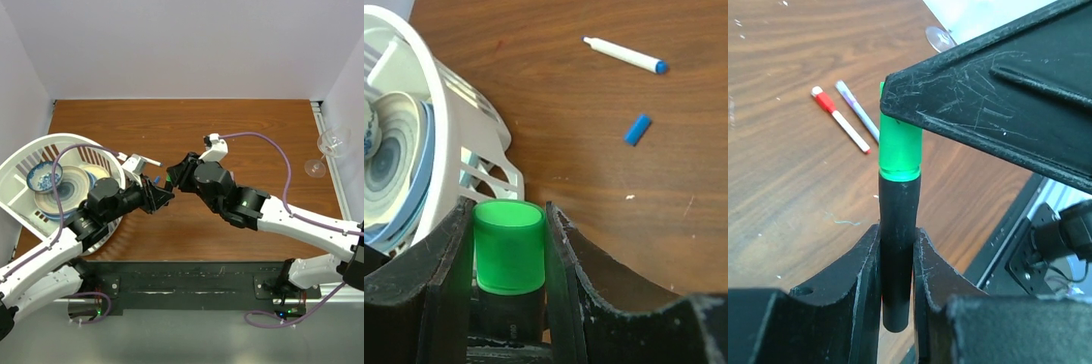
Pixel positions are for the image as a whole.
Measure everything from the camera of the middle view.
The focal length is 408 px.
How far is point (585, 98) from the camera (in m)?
0.45
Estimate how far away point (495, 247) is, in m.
0.14
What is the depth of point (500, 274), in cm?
14.8
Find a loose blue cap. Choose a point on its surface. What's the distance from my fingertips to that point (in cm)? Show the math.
Where the fingertips would meet: pixel (509, 214), depth ≈ 14.9 cm
Loose blue cap: pixel (638, 128), depth ≈ 39.1 cm
Forward = object depth - fingertip depth = 39.1 - 14.9 = 24.2 cm
Right of the fingertips ≈ 12.2 cm
Down from the fingertips ≈ -5.3 cm
Distance = √(forward² + right² + down²) = √(24.2² + 12.2² + (-5.3)²) = 27.6 cm
